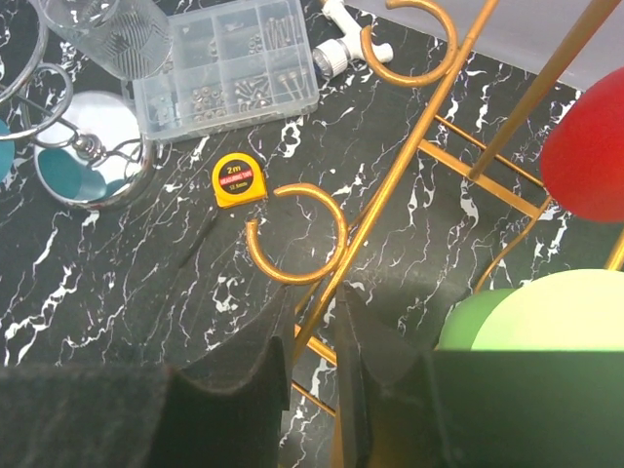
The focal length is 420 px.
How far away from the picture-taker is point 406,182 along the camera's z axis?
18.80 inches

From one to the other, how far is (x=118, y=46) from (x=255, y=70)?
0.591 feet

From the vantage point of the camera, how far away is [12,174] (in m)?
0.523

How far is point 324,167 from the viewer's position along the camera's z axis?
48.9cm

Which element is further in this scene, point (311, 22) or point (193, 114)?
point (311, 22)

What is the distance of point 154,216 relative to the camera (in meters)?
0.500

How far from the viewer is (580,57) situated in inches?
17.36

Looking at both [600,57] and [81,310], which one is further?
[81,310]

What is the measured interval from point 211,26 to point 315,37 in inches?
4.76

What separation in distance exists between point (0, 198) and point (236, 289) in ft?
1.037

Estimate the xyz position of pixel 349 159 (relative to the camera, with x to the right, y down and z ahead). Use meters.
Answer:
(0.043, -0.086, 0.487)

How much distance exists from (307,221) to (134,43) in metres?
0.245

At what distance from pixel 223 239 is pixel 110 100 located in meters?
0.211

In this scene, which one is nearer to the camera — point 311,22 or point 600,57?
point 600,57

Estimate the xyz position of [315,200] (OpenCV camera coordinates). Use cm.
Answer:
(0.4, -3.8, 48.5)

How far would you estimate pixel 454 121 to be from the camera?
0.481 meters

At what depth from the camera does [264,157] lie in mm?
497

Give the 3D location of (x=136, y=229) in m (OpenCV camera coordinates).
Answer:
(-0.205, -0.005, 0.500)

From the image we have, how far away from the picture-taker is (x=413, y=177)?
0.478m

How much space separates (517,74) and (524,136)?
75mm

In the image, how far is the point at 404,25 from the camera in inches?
19.69
